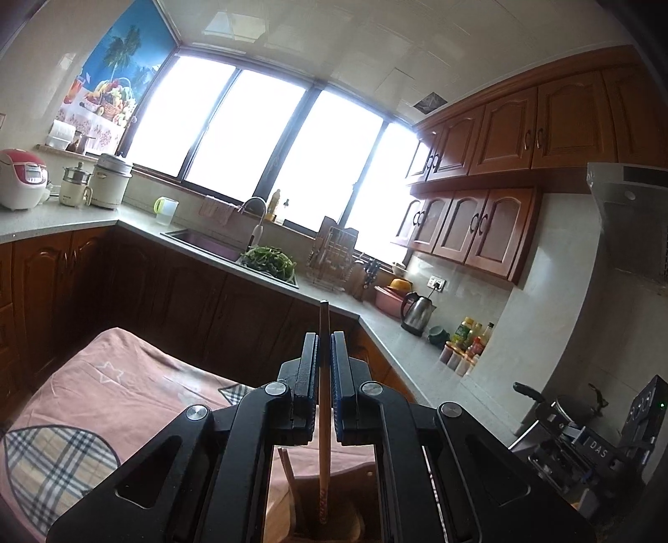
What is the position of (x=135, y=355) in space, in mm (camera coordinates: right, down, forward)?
(-375, 163, 402)

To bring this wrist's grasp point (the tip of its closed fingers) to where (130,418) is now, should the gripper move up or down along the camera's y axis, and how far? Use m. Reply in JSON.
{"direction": "down", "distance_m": 0.187}

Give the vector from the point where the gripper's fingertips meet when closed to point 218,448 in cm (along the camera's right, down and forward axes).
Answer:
(-3.3, 2.1, -6.7)

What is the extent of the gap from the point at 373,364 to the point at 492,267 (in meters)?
0.66

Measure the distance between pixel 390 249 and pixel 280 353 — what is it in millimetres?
1273

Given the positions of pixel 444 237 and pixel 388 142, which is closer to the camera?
pixel 444 237

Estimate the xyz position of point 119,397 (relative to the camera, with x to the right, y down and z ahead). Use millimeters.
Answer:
(-331, 201, 288)

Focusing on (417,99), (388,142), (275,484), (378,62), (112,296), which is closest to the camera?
(275,484)

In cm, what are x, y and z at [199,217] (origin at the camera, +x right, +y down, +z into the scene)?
(-83.4, -38.9, 160.3)

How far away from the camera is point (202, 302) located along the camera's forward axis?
1201mm

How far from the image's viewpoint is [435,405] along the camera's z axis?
0.63 metres

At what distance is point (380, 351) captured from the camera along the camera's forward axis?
3.368 ft

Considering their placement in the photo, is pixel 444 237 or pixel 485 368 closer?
pixel 485 368

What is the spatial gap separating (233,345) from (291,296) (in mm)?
417

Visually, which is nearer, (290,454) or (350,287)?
(290,454)

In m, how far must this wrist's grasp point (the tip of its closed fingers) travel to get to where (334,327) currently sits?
1.22

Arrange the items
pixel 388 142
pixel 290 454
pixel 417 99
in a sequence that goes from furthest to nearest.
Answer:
1. pixel 388 142
2. pixel 417 99
3. pixel 290 454

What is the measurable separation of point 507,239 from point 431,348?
690 mm

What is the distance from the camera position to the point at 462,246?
115.2 centimetres

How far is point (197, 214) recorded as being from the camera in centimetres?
159.7

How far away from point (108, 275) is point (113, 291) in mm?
94

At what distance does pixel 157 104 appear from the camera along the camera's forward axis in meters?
1.50

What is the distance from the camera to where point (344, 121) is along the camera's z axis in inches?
72.46

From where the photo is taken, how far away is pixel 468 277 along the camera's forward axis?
1.39 m

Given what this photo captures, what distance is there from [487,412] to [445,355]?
1.374 ft

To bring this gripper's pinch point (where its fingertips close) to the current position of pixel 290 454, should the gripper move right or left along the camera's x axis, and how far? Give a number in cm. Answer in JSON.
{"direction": "left", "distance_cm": 5.3}

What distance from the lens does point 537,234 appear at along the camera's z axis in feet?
2.47
